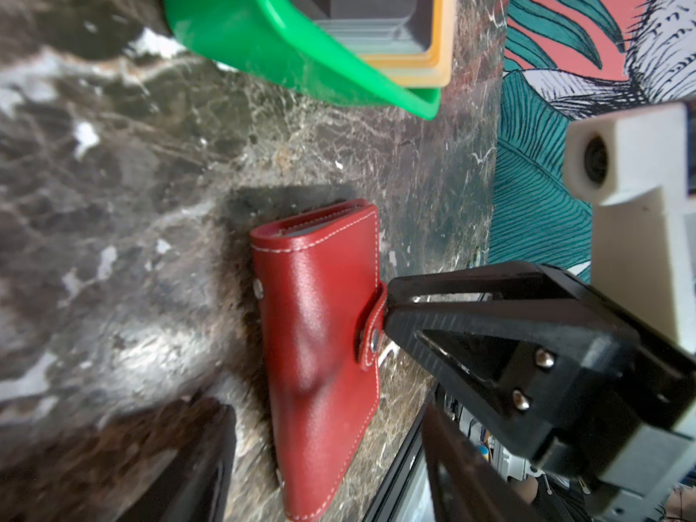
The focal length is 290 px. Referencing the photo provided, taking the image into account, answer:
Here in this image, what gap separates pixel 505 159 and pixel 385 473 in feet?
1.88

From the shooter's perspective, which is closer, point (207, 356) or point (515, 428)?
point (207, 356)

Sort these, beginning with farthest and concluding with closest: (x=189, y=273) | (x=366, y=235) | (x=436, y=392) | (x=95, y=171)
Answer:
(x=436, y=392), (x=366, y=235), (x=189, y=273), (x=95, y=171)

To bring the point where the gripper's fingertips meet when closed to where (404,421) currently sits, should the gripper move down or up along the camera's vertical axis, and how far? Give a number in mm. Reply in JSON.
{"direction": "down", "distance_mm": 80}

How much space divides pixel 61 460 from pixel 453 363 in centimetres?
14.1

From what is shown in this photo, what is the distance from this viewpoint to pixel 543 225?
0.60m

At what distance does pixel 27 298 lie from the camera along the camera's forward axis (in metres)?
0.05

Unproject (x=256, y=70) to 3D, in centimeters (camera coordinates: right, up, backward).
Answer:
(-2.7, 5.2, -8.1)

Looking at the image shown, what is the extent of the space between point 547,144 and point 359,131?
1.854 ft

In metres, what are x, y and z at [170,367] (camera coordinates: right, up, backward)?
(-0.049, -0.027, -0.077)

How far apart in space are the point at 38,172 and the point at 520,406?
17.2 centimetres

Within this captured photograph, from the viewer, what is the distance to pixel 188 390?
83 mm

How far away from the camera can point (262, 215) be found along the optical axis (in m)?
0.10

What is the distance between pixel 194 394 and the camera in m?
0.09

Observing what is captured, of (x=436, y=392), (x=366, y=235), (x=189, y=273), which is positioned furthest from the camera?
(x=436, y=392)

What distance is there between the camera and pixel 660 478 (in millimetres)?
111

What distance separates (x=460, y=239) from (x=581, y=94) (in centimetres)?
38.5

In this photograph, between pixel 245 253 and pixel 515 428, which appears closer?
pixel 245 253

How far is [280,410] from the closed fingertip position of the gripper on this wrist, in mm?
16

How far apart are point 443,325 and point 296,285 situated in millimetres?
80

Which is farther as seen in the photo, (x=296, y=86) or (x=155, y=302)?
(x=296, y=86)

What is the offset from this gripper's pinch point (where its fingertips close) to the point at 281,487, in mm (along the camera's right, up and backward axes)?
(-17, -33, -17)

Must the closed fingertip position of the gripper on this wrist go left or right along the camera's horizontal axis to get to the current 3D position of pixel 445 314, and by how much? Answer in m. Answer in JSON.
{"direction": "right", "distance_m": 0.051}

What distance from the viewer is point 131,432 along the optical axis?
0.07 meters

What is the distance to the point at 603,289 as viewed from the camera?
5.91 inches

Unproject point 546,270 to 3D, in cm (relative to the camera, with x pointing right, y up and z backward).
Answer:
(10.4, -0.4, -16.4)

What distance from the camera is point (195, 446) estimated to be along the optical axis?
0.240 feet
